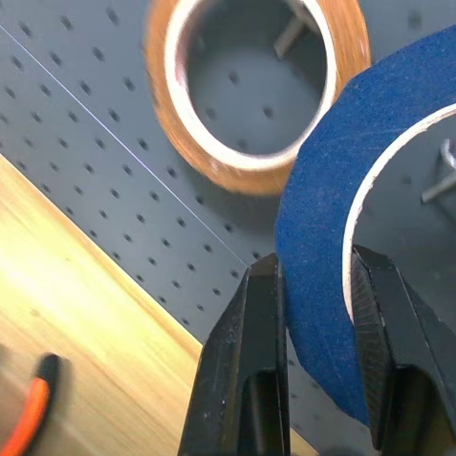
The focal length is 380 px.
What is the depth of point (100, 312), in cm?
26.7
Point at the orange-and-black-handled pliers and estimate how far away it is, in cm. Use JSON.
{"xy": [26, 432], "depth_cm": 19.9}
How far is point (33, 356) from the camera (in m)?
0.233
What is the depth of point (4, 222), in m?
0.261
